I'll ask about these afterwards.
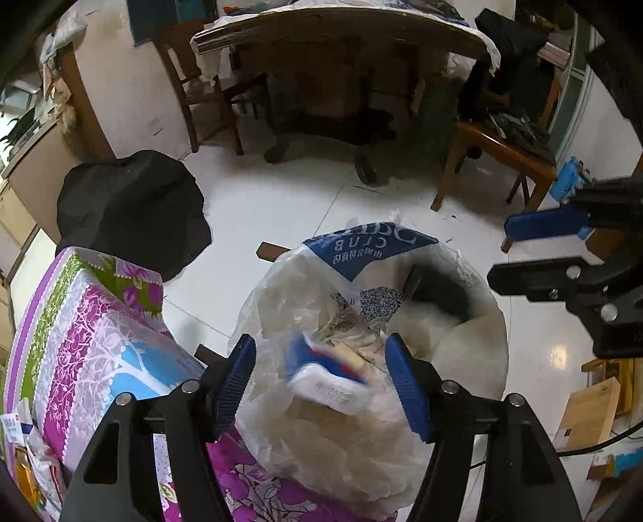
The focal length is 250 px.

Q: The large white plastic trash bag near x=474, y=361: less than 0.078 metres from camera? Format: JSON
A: {"answer": false}
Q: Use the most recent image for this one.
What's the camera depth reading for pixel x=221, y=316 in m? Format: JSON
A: {"answer_m": 0.735}
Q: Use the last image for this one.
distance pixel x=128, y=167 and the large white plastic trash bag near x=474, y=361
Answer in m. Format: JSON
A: {"answer_m": 1.371}
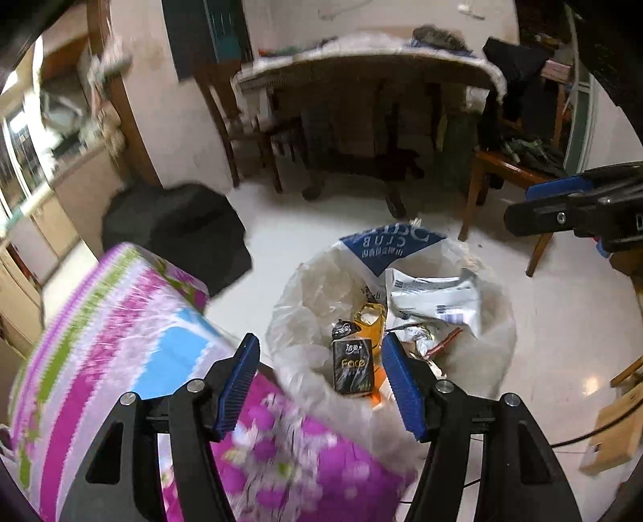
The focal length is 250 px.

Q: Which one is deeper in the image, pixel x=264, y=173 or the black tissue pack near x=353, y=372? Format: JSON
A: {"answer": "pixel x=264, y=173"}
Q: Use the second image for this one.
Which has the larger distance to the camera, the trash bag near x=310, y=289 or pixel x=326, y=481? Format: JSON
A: {"answer": "trash bag near x=310, y=289"}
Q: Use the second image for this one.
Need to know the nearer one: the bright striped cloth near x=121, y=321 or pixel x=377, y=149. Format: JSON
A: {"answer": "bright striped cloth near x=121, y=321"}
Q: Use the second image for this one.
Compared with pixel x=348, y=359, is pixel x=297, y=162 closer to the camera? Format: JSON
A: {"answer": false}
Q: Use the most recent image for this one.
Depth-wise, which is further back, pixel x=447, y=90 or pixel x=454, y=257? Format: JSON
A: {"answer": "pixel x=447, y=90"}
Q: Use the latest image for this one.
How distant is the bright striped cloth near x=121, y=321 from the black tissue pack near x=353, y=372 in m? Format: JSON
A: {"answer_m": 0.290}
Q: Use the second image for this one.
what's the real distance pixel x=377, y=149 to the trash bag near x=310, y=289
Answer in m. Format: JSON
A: {"answer_m": 1.027}
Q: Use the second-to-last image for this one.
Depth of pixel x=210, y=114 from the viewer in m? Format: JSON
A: {"answer_m": 1.333}
